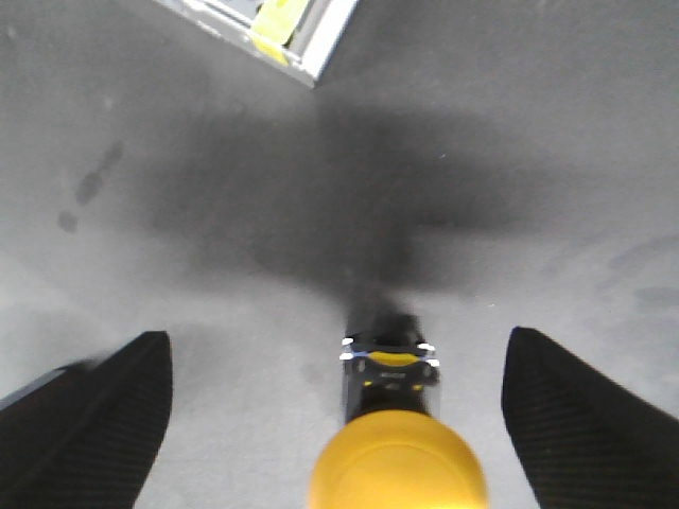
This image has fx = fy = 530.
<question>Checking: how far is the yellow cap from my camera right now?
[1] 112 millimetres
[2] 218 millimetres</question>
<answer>1</answer>
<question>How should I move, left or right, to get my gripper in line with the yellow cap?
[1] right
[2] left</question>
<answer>1</answer>
